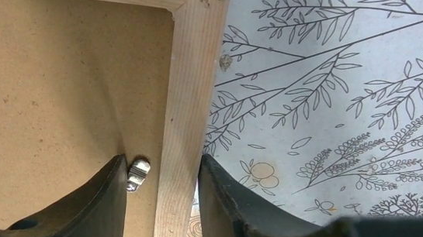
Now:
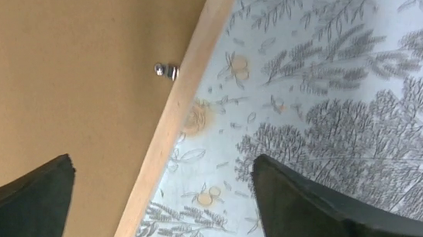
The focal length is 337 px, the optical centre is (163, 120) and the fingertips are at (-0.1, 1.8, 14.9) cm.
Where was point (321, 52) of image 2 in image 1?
[385, 144]
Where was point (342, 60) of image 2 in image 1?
[418, 150]
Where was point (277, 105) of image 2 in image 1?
[325, 208]
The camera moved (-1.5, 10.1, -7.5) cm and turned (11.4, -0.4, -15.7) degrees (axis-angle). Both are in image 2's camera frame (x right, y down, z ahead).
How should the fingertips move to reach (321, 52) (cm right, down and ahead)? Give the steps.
Match in image 1: (385, 144)
Lens distortion: small
With the camera's turn undone = (385, 144) rotated by (-11.4, 0.4, 15.7) degrees = (375, 277)
Disparity in y = 277 − 52 = 225 px
Pixels from centre = 277 − 120 = 157 px
Depth = (focal length × move down − pixels from centre × move ahead) ÷ disparity = (337 × 10.1 − 157 × (-7.5)) ÷ 225 = (3403.7 − (-1177.5)) ÷ 225 = 4581.2 ÷ 225 = 20.4 cm
Right of the camera = (x − centre x) × depth ÷ focal length = (321 − 163) × 20.4 ÷ 337 = 9.6 cm
Down from the camera = (y − centre y) × depth ÷ focal length = (52 − 120) × 20.4 ÷ 337 = -4.1 cm
From the fingertips = (right, down, depth) − fingertips = (9.6, -4.1, 20.4) − (-0.1, 1.8, 14.9) = (9.7, -5.9, 5.5) cm
Would the fingertips close on that exact spot? no
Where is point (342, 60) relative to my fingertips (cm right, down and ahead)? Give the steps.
Match in image 1: (418, 150)
Lens distortion: small
With the camera's turn undone = (418, 150) rotated by (-11.4, 0.4, 15.7) degrees = (409, 294)
Disparity in y = 294 − 60 = 234 px
Pixels from centre = 294 − 120 = 174 px
Depth = (focal length × move down − pixels from centre × move ahead) ÷ disparity = (337 × 10.1 − 174 × (-7.5)) ÷ 234 = (3403.7 − (-1305)) ÷ 234 = 4708.7 ÷ 234 = 20.1 cm
Right of the camera = (x − centre x) × depth ÷ focal length = (342 − 163) × 20.1 ÷ 337 = 10.7 cm
Down from the camera = (y − centre y) × depth ÷ focal length = (60 − 120) × 20.1 ÷ 337 = -3.6 cm
From the fingertips = (right, down, depth) − fingertips = (10.7, -3.6, 20.1) − (-0.1, 1.8, 14.9) = (10.8, -5.4, 5.2) cm
Would the fingertips close on that exact spot? no
